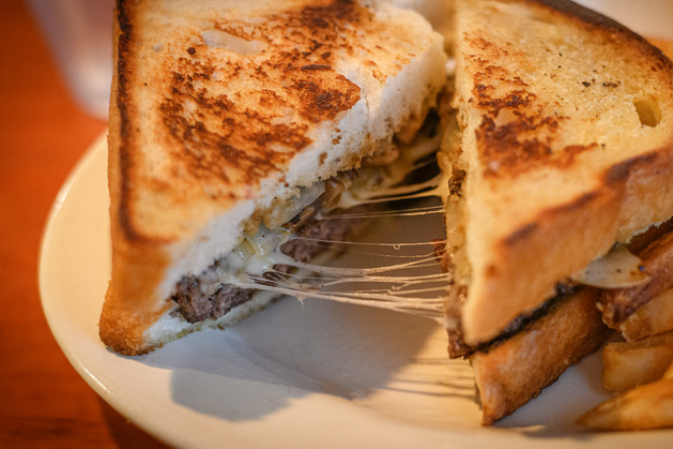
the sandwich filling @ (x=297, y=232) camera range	0.231 m.
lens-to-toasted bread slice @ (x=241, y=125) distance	0.214 m.
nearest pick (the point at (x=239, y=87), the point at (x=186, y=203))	The point at (x=186, y=203).
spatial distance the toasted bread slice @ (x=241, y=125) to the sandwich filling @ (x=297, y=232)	0.037 m.
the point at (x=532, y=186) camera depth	0.190 m.
